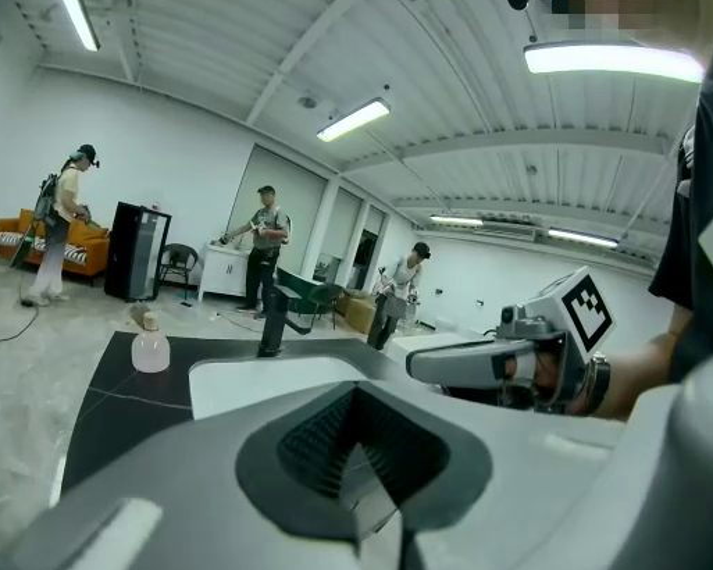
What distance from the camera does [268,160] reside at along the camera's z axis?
9.988 feet

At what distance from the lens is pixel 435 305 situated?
5160mm

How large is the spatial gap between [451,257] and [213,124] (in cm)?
553.3

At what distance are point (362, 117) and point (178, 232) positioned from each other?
2859mm

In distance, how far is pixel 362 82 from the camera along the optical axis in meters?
1.599

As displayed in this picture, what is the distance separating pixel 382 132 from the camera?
2401mm

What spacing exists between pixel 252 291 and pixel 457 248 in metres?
4.612

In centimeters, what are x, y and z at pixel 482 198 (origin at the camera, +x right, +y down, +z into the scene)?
(227.5, -154.5, 326.8)

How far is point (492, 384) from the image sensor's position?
0.134 m

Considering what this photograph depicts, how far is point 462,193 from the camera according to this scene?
340.7 centimetres

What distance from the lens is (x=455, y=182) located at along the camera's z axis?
311.9 cm

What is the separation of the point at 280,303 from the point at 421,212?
487.7cm

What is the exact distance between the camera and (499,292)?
4125 millimetres

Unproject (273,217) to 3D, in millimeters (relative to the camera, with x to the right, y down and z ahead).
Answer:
(-1060, -856, 2478)

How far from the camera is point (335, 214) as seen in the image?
4191 millimetres

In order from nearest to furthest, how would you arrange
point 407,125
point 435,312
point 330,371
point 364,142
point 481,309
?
1. point 330,371
2. point 407,125
3. point 364,142
4. point 481,309
5. point 435,312

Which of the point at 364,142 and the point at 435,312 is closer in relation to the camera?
the point at 364,142

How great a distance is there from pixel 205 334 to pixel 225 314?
23.64 inches

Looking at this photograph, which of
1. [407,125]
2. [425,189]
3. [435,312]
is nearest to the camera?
[407,125]

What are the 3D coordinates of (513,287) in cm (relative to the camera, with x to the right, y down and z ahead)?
(337.2, 6.6, 391.6)

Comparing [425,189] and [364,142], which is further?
[425,189]

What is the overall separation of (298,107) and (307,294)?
2.703m

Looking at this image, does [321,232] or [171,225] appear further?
[321,232]
